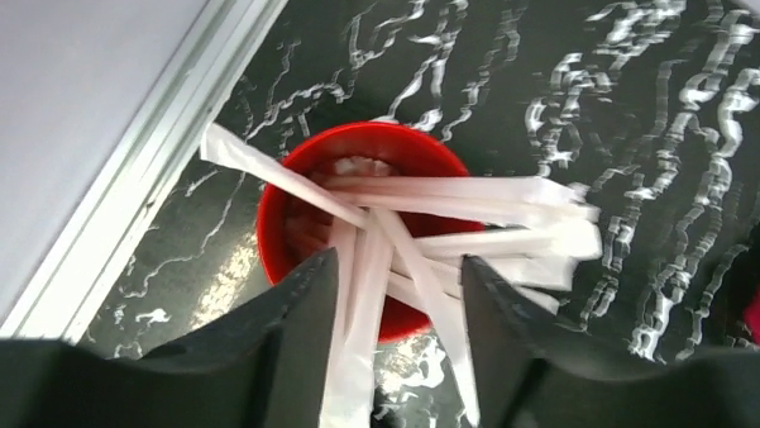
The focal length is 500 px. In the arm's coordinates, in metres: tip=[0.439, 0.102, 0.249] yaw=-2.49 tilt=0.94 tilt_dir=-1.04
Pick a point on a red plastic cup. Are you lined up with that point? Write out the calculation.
Red plastic cup: pixel (386, 136)
Going straight down, the gripper lands at: (367, 251)
Gap right in the picture ~ 0.008 m
Gap up in the picture ~ 0.060 m
Picture right, in the arm's axes = (cos(yaw), sin(yaw)) = (cos(-2.49), sin(-2.49)) = (-0.795, -0.606)
Picture up, in the arm's axes = (-sin(yaw), cos(yaw)) = (0.606, -0.795)
Move = gap right * picture right + gap up * picture up = 0.008 * (-0.795, -0.606) + 0.060 * (0.606, -0.795) = (0.030, -0.053) m
Target = tip + move = (0.439, 0.102) + (0.030, -0.053) = (0.469, 0.049) m
Distance to move = sqrt(0.030**2 + (-0.053)**2) = 0.061 m
Lined up (within 0.02 m)? 0.061 >= 0.02, so no
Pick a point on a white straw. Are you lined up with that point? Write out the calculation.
White straw: pixel (223, 148)
Going straight down, the gripper lands at: (367, 251)
Gap right in the picture ~ -0.060 m
Gap up in the picture ~ 0.041 m
Picture right, in the arm's axes = (cos(yaw), sin(yaw)) = (cos(-2.49), sin(-2.49)) = (-0.795, -0.606)
Picture up, in the arm's axes = (-sin(yaw), cos(yaw)) = (0.606, -0.795)
Move = gap right * picture right + gap up * picture up = -0.060 * (-0.795, -0.606) + 0.041 * (0.606, -0.795) = (0.073, 0.004) m
Target = tip + move = (0.439, 0.102) + (0.073, 0.004) = (0.512, 0.106) m
Distance to move = sqrt(0.073**2 + 0.004**2) = 0.073 m
Lined up (within 0.02 m)? 0.073 >= 0.02, so no
